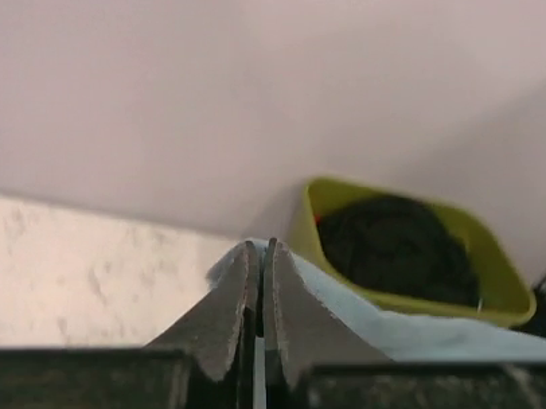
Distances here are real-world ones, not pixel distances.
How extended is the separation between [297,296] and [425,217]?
87.5 cm

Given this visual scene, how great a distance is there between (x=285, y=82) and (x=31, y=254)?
1.523 feet

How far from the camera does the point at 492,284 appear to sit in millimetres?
923

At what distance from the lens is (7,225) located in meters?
0.814

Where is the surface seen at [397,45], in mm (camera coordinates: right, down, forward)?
(185, -237, 777)

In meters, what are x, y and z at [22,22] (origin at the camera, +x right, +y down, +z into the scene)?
(-0.338, -0.246, 0.694)

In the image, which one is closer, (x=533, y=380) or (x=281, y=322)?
(x=533, y=380)

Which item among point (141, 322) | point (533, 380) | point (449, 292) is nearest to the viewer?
point (533, 380)

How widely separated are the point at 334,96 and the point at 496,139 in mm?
311

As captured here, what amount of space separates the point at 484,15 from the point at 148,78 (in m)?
0.502

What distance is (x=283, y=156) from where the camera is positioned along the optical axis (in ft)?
2.901

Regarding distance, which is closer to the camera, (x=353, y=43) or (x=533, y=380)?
(x=533, y=380)

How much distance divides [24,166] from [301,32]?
0.486 metres

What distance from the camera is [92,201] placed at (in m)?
0.895

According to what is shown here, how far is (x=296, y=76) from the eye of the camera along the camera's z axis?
79.1cm

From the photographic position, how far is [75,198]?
887mm

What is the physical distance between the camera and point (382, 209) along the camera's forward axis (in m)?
0.911

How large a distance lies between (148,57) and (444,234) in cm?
59.3

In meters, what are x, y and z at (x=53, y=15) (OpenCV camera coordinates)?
(-0.296, -0.254, 0.693)

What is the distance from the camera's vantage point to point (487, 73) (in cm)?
82.4

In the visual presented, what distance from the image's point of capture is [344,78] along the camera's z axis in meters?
0.802

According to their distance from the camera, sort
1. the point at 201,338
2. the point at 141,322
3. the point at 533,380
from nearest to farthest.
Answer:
the point at 533,380
the point at 201,338
the point at 141,322

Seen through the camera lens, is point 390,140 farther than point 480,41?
Yes
